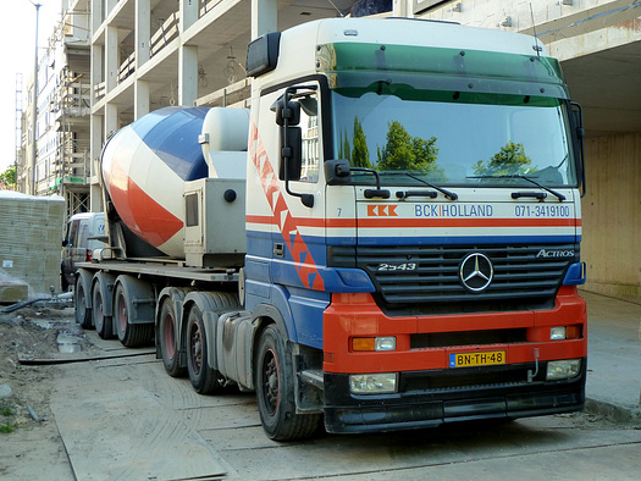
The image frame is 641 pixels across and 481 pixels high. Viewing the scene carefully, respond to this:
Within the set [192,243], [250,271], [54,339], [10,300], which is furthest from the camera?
[10,300]

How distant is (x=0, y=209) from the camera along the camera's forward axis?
64.1ft

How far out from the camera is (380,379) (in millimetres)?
6161

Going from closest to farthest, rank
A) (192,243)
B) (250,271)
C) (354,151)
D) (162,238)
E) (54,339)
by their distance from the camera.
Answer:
(354,151) → (250,271) → (192,243) → (162,238) → (54,339)

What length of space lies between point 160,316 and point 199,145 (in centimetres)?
241

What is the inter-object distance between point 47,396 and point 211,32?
16.4 metres

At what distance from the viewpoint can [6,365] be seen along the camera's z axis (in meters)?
11.1

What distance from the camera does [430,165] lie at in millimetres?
6367

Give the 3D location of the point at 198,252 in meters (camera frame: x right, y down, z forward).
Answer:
(-1.46, 0.14, 9.75)

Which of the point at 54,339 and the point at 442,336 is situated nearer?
the point at 442,336

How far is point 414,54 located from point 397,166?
3.23ft

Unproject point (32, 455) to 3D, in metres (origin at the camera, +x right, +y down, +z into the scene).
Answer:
(-2.38, 1.78, 6.74)

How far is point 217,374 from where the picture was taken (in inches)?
365

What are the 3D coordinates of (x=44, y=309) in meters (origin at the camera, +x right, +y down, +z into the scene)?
(-6.54, 1.64, 19.33)

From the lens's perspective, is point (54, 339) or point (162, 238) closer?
point (162, 238)

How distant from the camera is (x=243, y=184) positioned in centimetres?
966

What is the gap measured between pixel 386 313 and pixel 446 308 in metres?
0.53

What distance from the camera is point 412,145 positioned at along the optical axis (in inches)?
249

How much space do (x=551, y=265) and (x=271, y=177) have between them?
248 cm

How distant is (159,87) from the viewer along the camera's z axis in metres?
34.0

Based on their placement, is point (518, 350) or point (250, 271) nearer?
point (518, 350)

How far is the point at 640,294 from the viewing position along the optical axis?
1652cm

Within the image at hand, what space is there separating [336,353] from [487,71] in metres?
2.61
